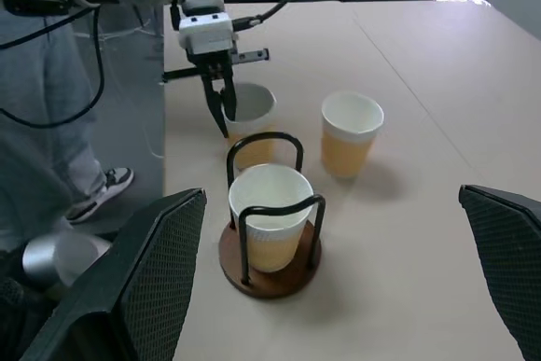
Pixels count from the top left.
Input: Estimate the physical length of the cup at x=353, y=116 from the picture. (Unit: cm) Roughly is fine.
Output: roughly 10 cm
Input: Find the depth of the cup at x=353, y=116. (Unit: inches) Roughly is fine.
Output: roughly 18 in
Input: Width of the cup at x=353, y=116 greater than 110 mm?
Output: no
